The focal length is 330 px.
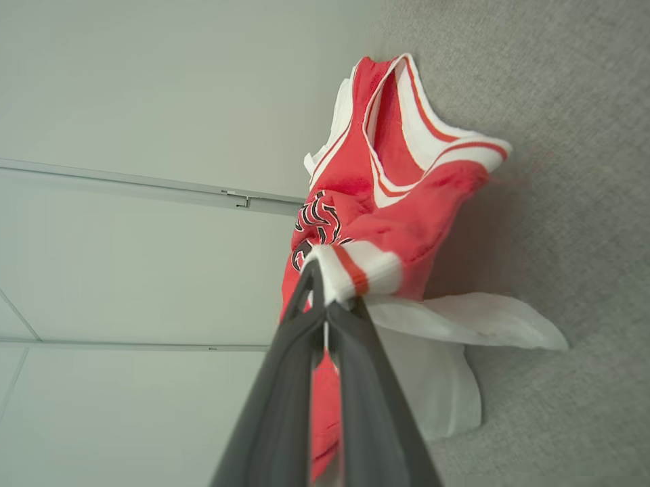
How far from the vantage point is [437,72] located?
19.8 centimetres

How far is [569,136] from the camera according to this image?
12.7 cm

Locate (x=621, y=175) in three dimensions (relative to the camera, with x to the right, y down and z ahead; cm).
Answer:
(9.9, -2.3, 11.2)

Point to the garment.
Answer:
(417, 217)

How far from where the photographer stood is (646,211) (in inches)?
4.16

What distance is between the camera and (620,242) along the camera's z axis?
0.11 m

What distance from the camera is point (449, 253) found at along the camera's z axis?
19.0 cm

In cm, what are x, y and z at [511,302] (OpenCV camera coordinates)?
(8.1, 2.5, 14.7)

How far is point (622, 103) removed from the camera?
0.11m

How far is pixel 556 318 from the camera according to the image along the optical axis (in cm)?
13.2

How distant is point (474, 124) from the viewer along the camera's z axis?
16.9 cm
